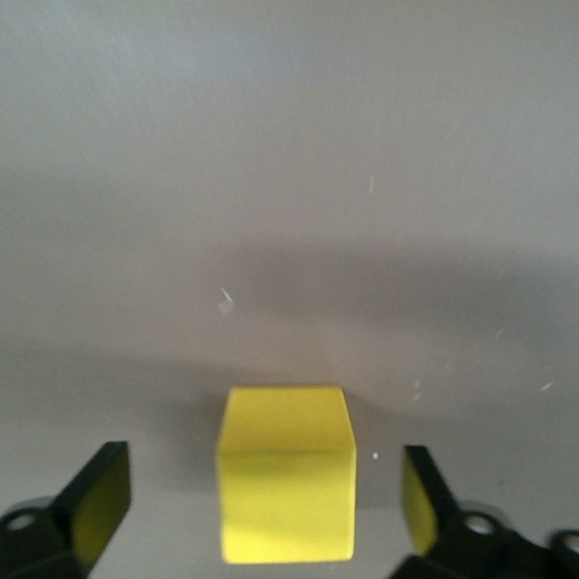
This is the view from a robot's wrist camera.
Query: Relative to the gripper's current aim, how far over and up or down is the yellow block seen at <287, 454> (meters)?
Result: right 0.006 and up 0.001
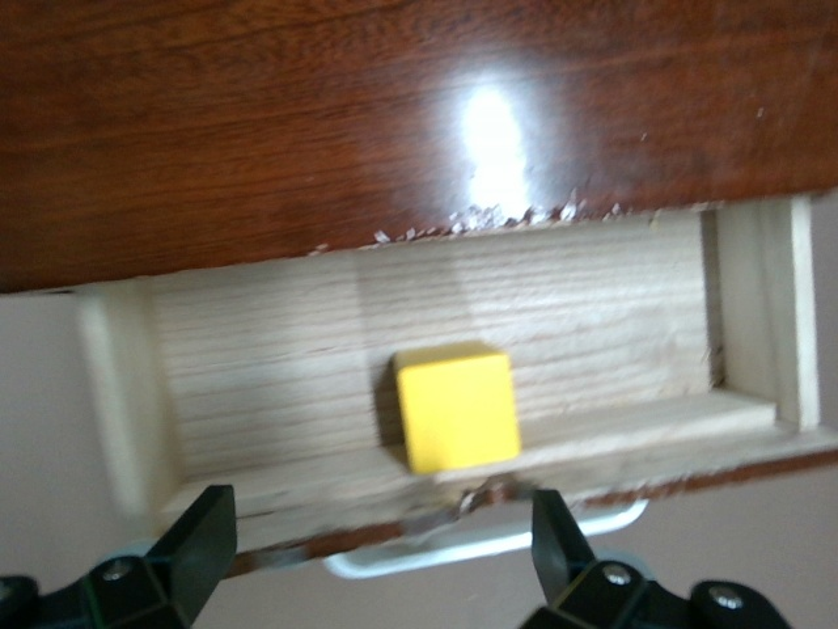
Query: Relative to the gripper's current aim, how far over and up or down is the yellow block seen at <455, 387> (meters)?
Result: right 0.026 and up 0.021
